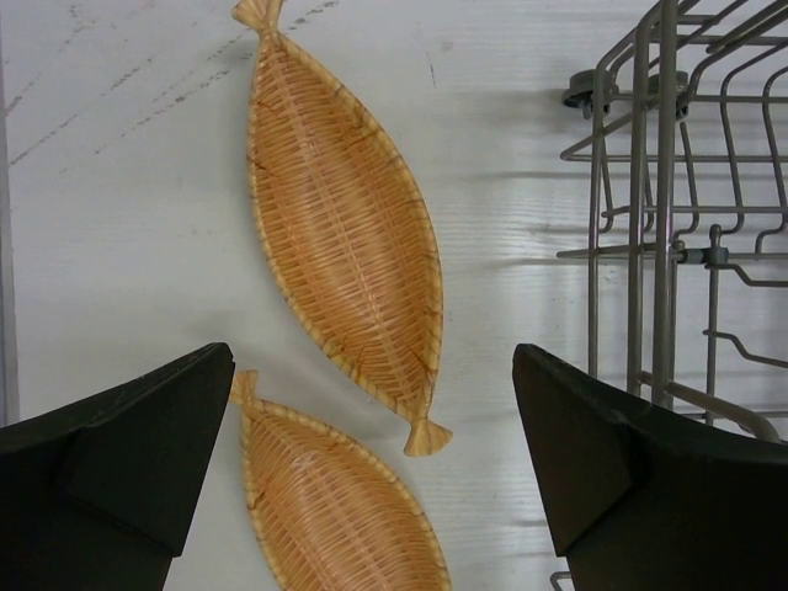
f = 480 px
As the wrist camera sees it, which direction, left or right, takes the gripper away from contact with the rack wheel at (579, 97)? Format: JSON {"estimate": "left"}
Sweeping your eyes across from the left edge, would the rack wheel be seen before or after the midpoint? Format: JSON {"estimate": "after"}
